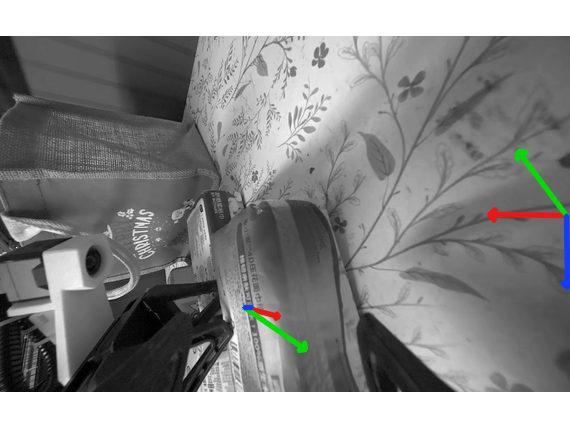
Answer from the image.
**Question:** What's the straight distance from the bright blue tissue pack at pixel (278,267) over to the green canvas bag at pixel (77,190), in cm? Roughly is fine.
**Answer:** Somewhere around 28 cm.

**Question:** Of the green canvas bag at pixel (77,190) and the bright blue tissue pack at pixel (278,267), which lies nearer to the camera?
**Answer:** Should be the bright blue tissue pack.

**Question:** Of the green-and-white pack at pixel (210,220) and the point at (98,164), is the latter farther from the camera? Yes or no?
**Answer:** Yes

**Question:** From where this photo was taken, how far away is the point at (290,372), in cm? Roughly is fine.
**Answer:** About 10 cm.

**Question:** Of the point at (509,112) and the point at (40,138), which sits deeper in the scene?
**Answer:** The point at (40,138) is the more distant one.

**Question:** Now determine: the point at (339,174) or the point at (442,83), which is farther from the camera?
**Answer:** the point at (339,174)

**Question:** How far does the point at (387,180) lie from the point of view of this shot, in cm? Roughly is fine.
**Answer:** 12 cm or so.

